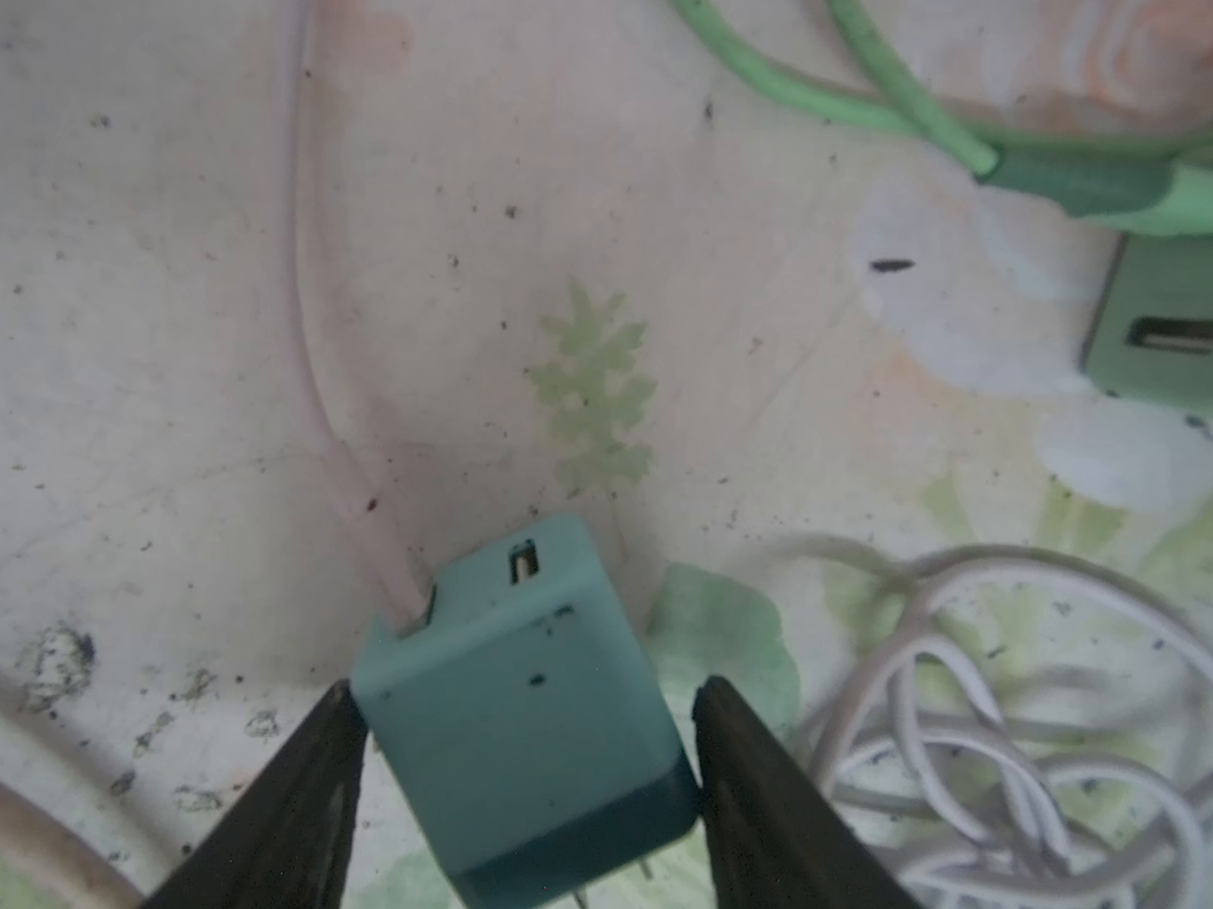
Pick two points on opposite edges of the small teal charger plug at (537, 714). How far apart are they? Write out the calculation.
Physical span: about 3.9 cm
Endpoints: (398, 780), (648, 662)
Apparent span = sqrt((648 - 398)^2 + (780 - 662)^2) = 276 px
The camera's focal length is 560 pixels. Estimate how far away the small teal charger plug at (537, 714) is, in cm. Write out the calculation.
Depth = focal length * physical span / apparent span = 560 * 3.9 / 276 = 7.9 cm
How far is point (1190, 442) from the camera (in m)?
0.110
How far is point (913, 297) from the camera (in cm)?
10.0
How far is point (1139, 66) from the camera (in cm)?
9.6
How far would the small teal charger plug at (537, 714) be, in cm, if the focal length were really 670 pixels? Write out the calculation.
Depth = focal length * physical span / apparent span = 670 * 3.9 / 276 = 9.5 cm
